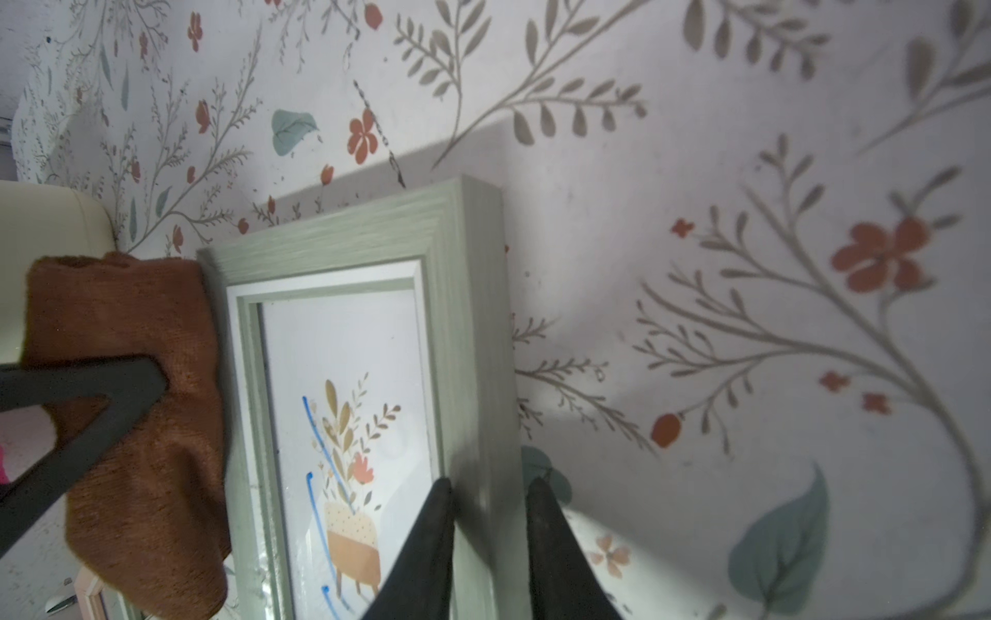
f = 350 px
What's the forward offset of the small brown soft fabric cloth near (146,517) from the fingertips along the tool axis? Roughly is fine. about 2 cm
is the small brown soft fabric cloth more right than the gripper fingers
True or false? false
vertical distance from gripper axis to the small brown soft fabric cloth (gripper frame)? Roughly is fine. down by 4 cm
